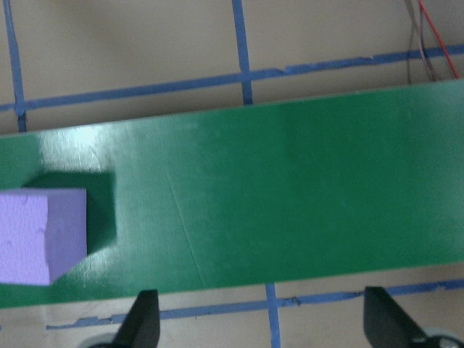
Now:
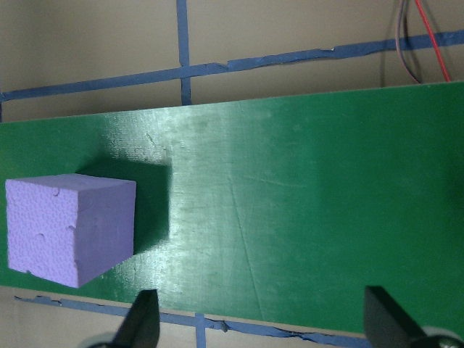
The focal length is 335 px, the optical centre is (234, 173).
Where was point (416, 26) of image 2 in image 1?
[428, 41]
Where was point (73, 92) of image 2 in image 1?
[123, 98]
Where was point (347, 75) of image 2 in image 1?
[384, 76]
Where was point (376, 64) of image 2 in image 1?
[404, 69]
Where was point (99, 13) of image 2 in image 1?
[151, 22]
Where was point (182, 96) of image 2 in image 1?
[243, 98]
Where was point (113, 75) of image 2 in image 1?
[169, 81]
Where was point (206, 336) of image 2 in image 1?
[278, 314]
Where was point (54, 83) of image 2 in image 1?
[98, 90]
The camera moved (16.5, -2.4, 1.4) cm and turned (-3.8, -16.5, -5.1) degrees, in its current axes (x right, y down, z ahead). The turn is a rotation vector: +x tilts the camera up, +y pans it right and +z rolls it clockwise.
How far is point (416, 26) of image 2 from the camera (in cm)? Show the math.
Same point in image 1: (428, 41)
Lens distortion: small
With the camera's turn undone = (428, 41) rotated by (3.8, 16.5, 5.1) degrees = (616, 3)
Shift in x = 616 − 416 = 200 px
Pixels from centre = 616 − 234 = 382 px
Depth = (focal length × move right − pixels from centre × move ahead) ÷ shift = (335 × 16.5 − 382 × 1.4) ÷ 200 = (5527.5 − 534.8) ÷ 200 = 4992.7 ÷ 200 = 25.0 cm
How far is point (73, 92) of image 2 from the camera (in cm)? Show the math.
Same point in image 1: (123, 98)
Lens distortion: small
With the camera's turn undone = (123, 98) rotated by (3.8, 16.5, 5.1) degrees = (230, 73)
Shift in x = 230 − 73 = 157 px
Pixels from centre = 230 − 234 = -4 px
Depth = (focal length × move right − pixels from centre × move ahead) ÷ shift = (335 × 16.5 − (-4) × 1.4) ÷ 157 = (5527.5 − (-5.6)) ÷ 157 = 5533.1 ÷ 157 = 35.2 cm
